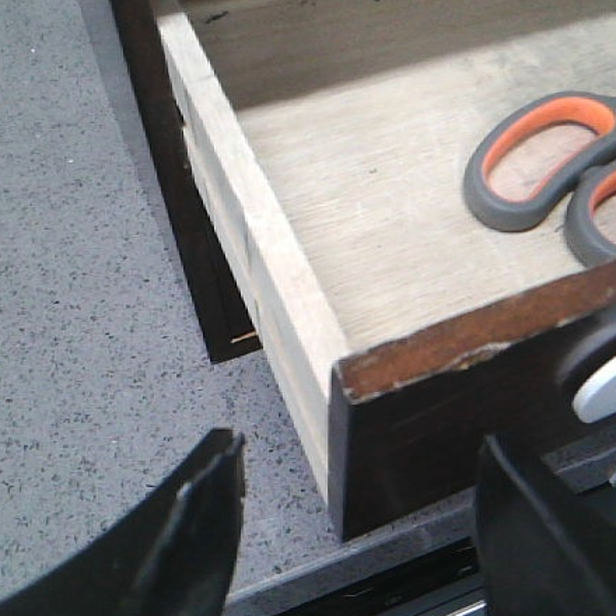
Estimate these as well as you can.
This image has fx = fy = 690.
axial distance tip to the drawer located at 339,100 - 7 inches
EE vertical move in image to aim at the drawer located at 339,100 - Up
